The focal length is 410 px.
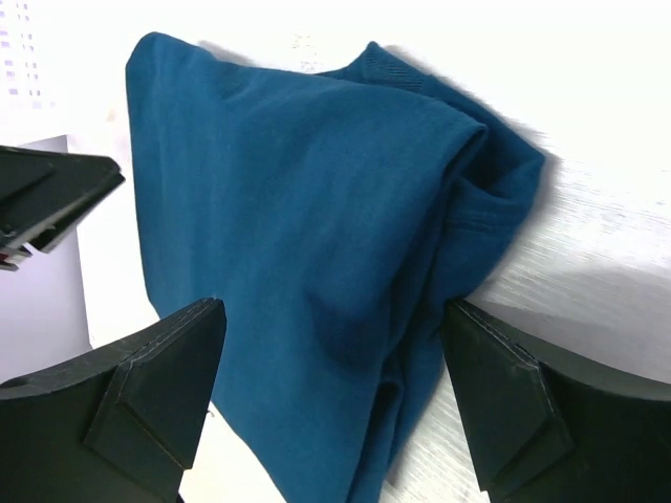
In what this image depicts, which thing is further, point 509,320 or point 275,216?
point 275,216

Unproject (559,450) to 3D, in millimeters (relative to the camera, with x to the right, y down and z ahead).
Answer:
(40, 35, 72)

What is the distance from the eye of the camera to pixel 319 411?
6.53 inches

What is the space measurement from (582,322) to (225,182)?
0.147 meters

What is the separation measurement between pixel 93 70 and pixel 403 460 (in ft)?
1.448

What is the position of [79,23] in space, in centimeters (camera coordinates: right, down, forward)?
(-25.9, -23.1, 41.6)

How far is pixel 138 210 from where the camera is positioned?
11.46 inches

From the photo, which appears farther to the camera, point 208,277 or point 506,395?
point 208,277

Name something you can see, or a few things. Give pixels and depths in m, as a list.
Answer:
- navy shirt [304, 210]: 0.154 m

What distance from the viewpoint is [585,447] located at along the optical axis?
0.065 meters

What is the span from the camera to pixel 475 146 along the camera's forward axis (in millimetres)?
116

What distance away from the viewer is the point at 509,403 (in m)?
0.093

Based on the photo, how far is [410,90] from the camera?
13.9 centimetres

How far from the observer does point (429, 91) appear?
0.441 feet

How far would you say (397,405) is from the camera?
153mm

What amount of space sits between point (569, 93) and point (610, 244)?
0.137 ft

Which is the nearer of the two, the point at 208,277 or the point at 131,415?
the point at 131,415

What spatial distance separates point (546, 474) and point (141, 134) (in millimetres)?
267
